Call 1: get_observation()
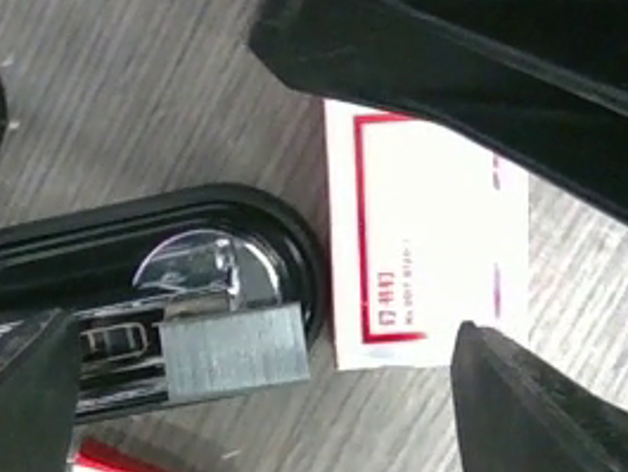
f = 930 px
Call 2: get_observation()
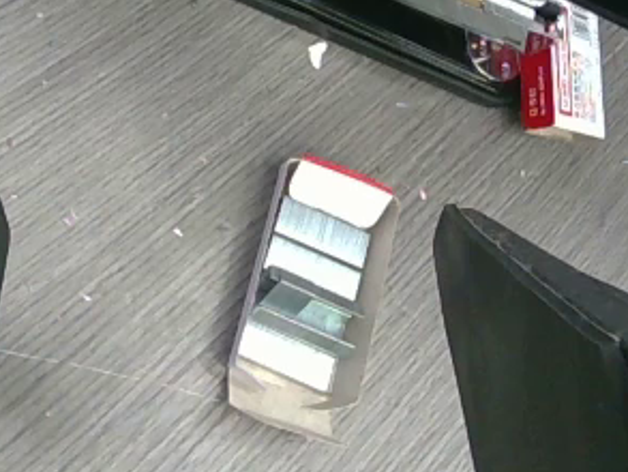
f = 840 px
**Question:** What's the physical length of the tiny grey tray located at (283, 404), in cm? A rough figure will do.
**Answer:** 8

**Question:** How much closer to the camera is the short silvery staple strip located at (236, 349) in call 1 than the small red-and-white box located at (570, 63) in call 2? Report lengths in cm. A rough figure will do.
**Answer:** 16

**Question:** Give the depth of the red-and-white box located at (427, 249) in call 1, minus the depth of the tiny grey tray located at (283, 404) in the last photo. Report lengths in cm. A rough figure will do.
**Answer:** -8

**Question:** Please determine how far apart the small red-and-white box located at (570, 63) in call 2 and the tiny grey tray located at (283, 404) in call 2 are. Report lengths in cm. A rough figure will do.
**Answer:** 17

